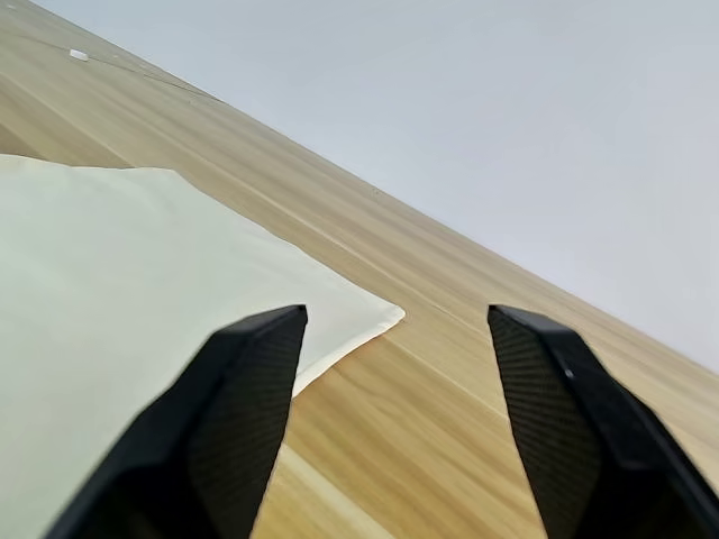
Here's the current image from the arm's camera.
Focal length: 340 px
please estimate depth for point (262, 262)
30.5 cm, roughly.

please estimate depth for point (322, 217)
42.1 cm, roughly.

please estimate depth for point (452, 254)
47.8 cm, roughly.

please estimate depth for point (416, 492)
18.3 cm, roughly.

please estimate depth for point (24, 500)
12.9 cm, roughly.

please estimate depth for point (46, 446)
14.3 cm, roughly.

